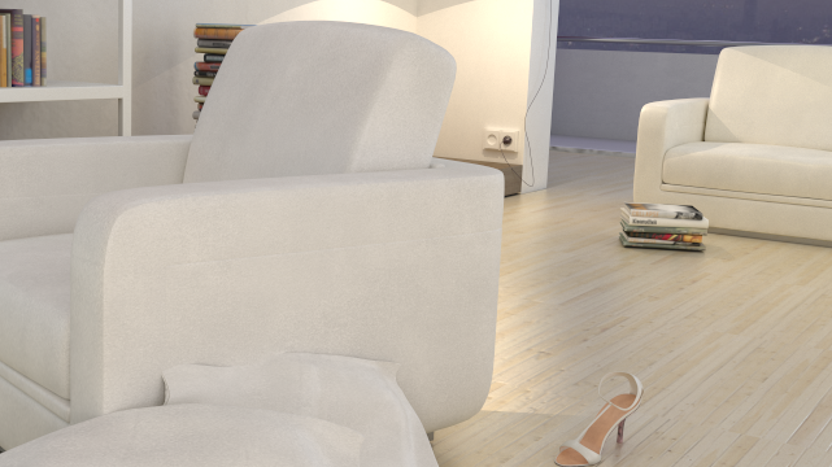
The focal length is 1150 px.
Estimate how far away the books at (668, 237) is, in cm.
485.6
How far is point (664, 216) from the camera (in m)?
4.832
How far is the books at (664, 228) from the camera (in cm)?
485.7
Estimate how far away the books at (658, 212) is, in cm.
484.6
